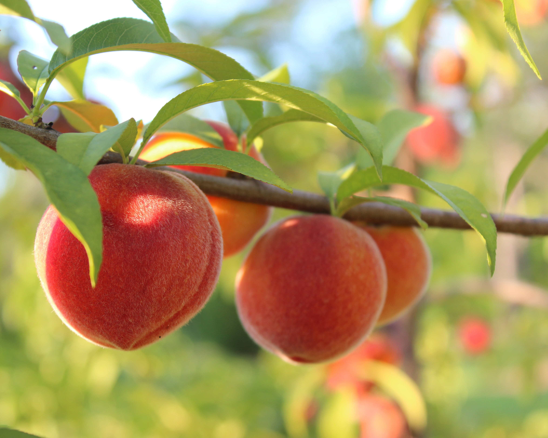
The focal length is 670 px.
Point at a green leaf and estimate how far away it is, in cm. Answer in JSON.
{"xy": [276, 97], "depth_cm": 24.6}
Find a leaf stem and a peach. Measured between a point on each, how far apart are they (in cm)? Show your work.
Leaf stem: at (43, 97), depth ≈ 26.3 cm
Peach: at (133, 257), depth ≈ 24.3 cm
Difference in the image plane ≈ 7.3 cm
Depth difference = 26.3 - 24.3 = 2.0 cm
Total distance = √(difference in the image plane² + depth difference²) = √(7.3² + 2.0²) = 7.6 cm
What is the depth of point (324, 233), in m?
0.333
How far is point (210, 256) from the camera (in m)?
0.266
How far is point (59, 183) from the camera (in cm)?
20.7
